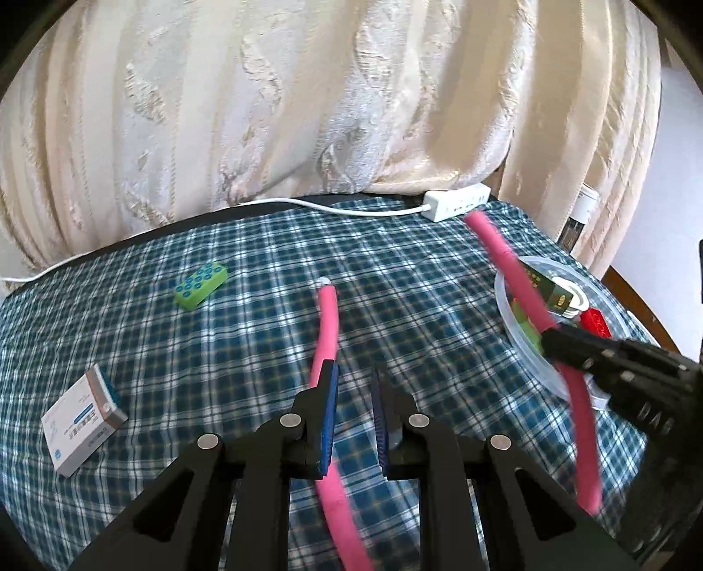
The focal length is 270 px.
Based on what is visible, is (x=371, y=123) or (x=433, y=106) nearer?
(x=371, y=123)

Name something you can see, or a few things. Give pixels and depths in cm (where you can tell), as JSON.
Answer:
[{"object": "green studded brick", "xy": [201, 285], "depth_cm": 25.1}, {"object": "small carton", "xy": [81, 426]}, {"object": "cream curtain", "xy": [308, 109], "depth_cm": 28.9}]

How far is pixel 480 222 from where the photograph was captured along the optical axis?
16.6 centimetres

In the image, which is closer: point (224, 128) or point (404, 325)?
point (404, 325)

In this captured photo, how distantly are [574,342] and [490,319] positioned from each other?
149 millimetres

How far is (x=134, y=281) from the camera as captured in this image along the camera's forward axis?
264 millimetres

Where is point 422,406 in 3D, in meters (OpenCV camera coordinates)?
(0.054, 0.083, 0.189)

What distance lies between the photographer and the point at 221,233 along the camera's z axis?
347 millimetres

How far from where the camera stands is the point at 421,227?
39.0 centimetres

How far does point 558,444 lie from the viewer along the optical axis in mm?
156

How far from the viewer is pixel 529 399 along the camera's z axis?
0.625ft

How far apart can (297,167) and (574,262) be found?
0.504 m

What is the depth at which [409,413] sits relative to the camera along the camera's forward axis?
0.083m

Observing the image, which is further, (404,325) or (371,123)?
(371,123)

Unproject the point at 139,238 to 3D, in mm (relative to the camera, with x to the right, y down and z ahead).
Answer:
(-351, -98, 337)

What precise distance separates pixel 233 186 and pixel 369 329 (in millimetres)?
308

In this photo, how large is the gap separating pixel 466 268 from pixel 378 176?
0.205 meters

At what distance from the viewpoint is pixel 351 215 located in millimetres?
396
